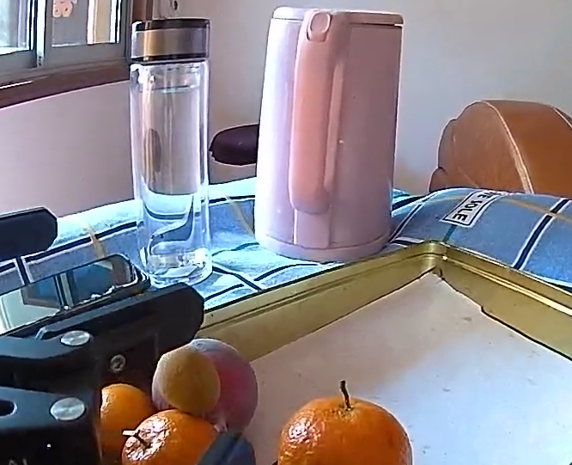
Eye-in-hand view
Along the camera's viewing axis, the big mandarin seen at (343, 458) is 16 cm out.
Along the camera's viewing axis, the spot at (152, 297) is 14 cm out.
Along the camera's viewing axis, the spot at (320, 220) is 47 cm out.
Along the camera's viewing axis, the spot at (216, 48) is 257 cm out.
Along the camera's viewing axis, the spot at (420, 23) is 232 cm out.
Along the camera's viewing axis, the spot at (304, 261) is 48 cm out.
